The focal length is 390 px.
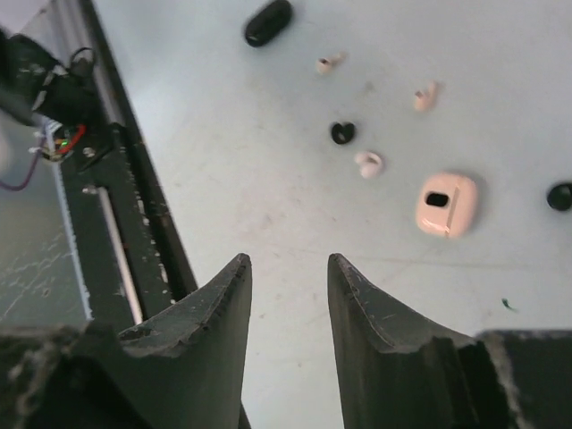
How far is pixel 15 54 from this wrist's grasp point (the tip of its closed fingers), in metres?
0.227

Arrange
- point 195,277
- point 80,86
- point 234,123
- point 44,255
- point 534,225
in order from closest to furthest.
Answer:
point 534,225, point 195,277, point 234,123, point 44,255, point 80,86

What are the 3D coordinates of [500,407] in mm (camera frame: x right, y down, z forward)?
(19, 17, 33)

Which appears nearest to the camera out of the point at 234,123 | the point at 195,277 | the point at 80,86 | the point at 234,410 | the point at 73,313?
the point at 234,410

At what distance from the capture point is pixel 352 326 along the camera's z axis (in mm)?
88

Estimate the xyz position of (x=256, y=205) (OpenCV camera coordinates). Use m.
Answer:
(-0.031, -0.010, 0.416)

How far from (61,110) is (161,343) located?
0.575 meters

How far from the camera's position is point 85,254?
1.661ft

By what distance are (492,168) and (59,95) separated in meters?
0.537

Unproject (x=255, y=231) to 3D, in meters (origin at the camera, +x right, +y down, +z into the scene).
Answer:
(-0.032, 0.017, 0.409)

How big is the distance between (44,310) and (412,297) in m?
0.475

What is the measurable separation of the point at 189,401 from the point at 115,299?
0.449m

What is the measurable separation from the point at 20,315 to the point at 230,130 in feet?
1.297

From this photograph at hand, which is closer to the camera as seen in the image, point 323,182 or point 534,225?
point 534,225

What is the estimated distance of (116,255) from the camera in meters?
0.483

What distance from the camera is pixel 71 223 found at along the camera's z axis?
1.754 ft

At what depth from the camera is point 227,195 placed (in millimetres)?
436

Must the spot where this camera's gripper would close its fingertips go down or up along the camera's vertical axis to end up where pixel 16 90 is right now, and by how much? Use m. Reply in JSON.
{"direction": "up", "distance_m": 0.089}

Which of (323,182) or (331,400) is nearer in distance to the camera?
(331,400)

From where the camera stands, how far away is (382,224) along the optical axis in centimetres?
35.2

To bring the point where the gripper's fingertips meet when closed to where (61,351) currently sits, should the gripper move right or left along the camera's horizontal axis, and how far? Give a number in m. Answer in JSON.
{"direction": "left", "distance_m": 0.021}

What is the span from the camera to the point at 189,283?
17.08 inches

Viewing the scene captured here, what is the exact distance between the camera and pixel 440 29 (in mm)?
374

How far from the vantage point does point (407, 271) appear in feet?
1.092

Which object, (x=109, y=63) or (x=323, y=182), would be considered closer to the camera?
(x=323, y=182)

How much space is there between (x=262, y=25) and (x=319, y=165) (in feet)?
0.624

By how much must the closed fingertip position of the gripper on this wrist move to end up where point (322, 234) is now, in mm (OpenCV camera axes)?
(34, 1, 225)
